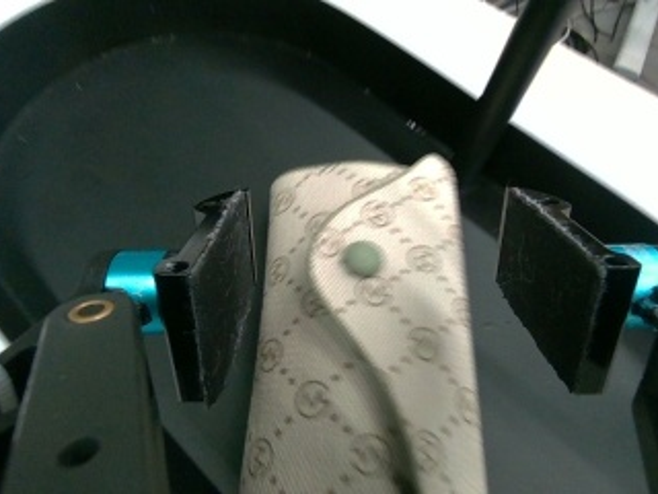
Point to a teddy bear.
The camera can't see the teddy bear from here.
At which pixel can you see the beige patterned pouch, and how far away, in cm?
(369, 340), 10.3 cm
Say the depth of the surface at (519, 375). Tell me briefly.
That's 13.5 cm.
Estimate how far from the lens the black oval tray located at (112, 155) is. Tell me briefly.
Estimated at 16.5 cm.
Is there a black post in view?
yes
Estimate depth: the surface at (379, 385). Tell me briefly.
Depth: 9.9 cm.
